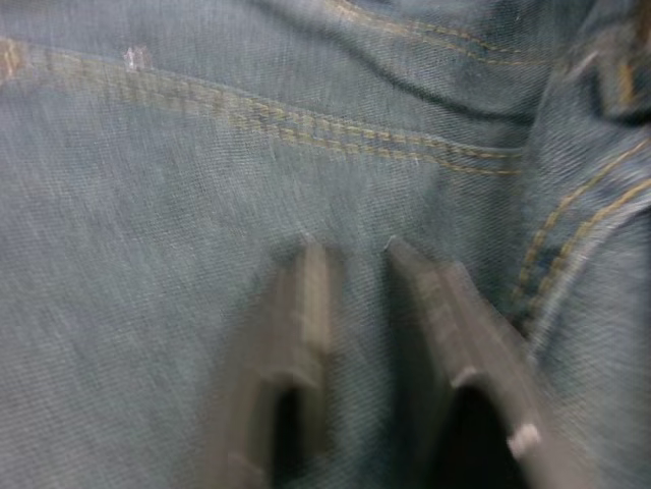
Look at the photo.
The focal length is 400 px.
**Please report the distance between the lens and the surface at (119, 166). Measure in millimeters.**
about 96 mm

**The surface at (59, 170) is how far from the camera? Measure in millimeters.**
about 92 mm

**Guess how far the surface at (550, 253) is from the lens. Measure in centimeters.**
about 8.2 cm

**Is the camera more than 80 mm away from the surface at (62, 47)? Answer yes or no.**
yes

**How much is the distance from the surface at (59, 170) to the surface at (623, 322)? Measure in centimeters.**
about 12.1 cm

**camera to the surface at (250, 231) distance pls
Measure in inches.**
about 3.7 in

